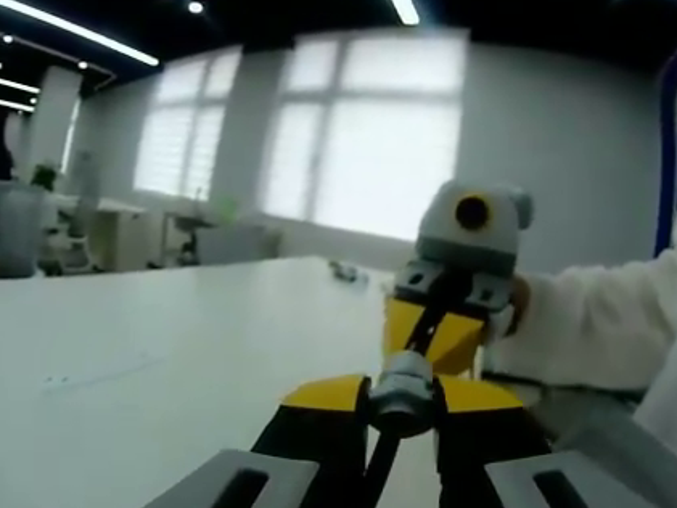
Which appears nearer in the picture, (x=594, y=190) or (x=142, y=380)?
(x=142, y=380)

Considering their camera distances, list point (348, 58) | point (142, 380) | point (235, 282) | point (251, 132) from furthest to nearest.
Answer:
1. point (251, 132)
2. point (348, 58)
3. point (235, 282)
4. point (142, 380)

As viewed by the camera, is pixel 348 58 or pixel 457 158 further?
pixel 348 58

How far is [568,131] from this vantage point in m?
1.897

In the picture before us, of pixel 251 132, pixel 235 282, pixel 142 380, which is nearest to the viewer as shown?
pixel 142 380

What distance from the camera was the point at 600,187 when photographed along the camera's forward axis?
183.1cm

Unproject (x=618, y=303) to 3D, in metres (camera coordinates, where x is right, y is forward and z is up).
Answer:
(0.272, 0.251, -0.057)

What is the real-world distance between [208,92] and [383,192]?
7.589 ft

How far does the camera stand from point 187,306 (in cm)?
93.5

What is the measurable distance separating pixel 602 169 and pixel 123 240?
4.112 metres

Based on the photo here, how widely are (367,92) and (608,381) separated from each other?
2.691 meters

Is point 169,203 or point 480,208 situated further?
point 169,203

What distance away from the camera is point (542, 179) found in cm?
202.2

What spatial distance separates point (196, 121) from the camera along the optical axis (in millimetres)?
3306

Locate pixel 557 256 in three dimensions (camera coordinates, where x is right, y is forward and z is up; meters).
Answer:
(1.509, 2.018, -0.045)

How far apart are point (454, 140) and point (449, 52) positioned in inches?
29.77

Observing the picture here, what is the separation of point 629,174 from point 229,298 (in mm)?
2589

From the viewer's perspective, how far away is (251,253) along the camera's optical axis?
188.6 centimetres

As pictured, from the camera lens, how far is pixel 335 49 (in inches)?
102.84

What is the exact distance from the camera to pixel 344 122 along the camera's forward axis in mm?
2621

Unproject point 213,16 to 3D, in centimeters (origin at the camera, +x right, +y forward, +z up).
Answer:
(-144.8, 276.1, 239.1)

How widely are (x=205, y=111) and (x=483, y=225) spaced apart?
3.719 m

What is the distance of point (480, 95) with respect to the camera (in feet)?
7.063
